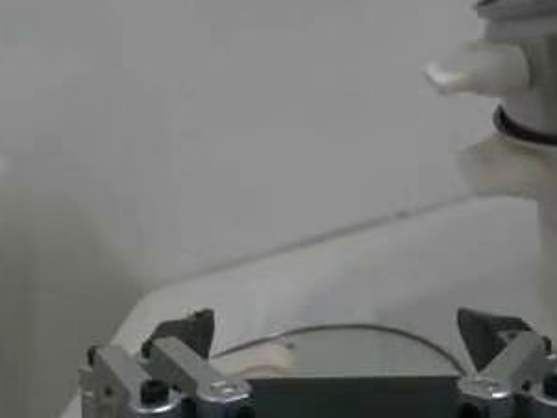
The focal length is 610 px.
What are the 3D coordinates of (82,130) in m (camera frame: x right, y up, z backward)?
(-0.224, 0.091, -0.702)

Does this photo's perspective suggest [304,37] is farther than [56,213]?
No

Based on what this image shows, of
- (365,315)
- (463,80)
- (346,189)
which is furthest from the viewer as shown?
(346,189)

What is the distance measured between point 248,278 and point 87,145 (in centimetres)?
24.2

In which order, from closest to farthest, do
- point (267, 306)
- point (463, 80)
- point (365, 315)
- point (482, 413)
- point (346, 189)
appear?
point (482, 413) < point (463, 80) < point (365, 315) < point (267, 306) < point (346, 189)

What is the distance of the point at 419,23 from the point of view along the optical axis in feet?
2.074

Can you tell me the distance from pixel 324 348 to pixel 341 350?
0.054 feet

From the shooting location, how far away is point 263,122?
0.681 metres

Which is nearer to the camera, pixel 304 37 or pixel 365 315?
pixel 365 315

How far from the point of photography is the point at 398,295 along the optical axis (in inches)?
20.76

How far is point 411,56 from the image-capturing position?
25.35 inches

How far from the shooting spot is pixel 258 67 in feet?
2.173

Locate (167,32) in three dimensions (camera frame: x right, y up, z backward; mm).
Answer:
(-121, 193, -659)

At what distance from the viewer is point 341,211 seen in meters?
0.706

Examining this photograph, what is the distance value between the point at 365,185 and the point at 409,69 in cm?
14.0

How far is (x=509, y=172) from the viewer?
325 mm

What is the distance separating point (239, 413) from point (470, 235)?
466mm

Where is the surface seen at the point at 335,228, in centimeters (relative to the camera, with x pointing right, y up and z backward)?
(6.8, -2.2, -71.2)

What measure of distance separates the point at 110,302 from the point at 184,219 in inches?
5.82

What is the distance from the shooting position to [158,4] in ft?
2.135

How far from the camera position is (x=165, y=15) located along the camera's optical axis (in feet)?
2.144

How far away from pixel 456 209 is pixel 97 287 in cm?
44.1

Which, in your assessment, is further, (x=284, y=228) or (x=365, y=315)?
(x=284, y=228)
